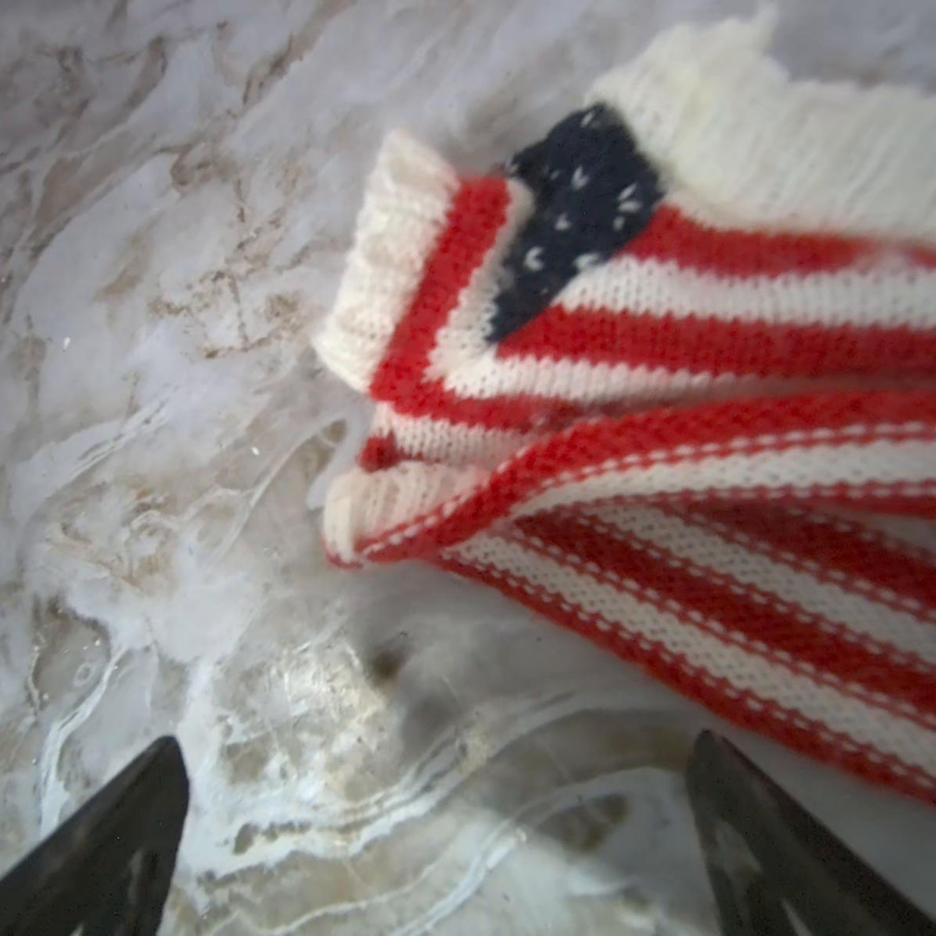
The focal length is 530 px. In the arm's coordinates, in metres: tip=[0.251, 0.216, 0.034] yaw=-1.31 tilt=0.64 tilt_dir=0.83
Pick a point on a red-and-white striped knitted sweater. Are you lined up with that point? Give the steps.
Red-and-white striped knitted sweater: at (821, 453)
Going straight down, the gripper lands at: (467, 717)
Offset right in the picture ≈ 0.060 m
Offset up in the picture ≈ 0.049 m
Picture right, in the arm's axes = (cos(yaw), sin(yaw)) = (cos(-1.31), sin(-1.31)) = (0.258, -0.966)
Picture up, in the arm's axes = (-sin(yaw), cos(yaw)) = (0.966, 0.258)
Move = offset right * picture right + offset up * picture up = 0.060 * (0.258, -0.966) + 0.049 * (0.966, 0.258) = (0.063, -0.045) m
Target = tip + move = (0.251, 0.216) + (0.063, -0.045) = (0.314, 0.171) m
Distance to move = sqrt(0.063^2 + (-0.045)^2) = 0.077 m
Lined up (within 0.02 m)? 0.077 >= 0.02, so no
